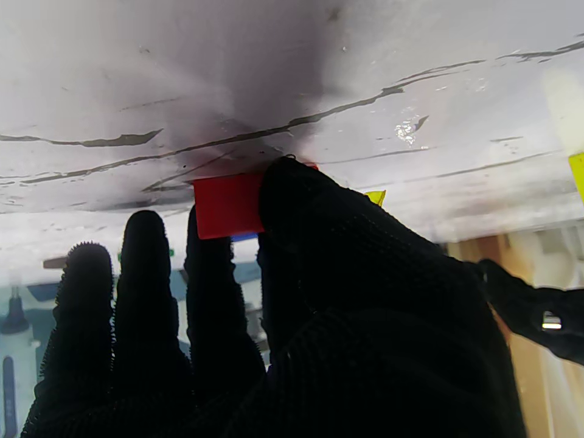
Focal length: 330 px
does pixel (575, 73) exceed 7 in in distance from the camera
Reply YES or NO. NO
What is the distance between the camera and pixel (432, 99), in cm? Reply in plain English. The z-distance from the camera to pixel (432, 99) is 9 cm.
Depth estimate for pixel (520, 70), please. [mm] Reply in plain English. The range from the camera to pixel (520, 70) is 80 mm.
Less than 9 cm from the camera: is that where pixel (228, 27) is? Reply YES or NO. YES
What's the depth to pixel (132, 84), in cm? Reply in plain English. The camera sees pixel (132, 84) at a depth of 6 cm.
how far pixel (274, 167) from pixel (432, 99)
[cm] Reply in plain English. Measured in 3D, the distance from pixel (274, 167) to pixel (432, 99) is 4 cm.
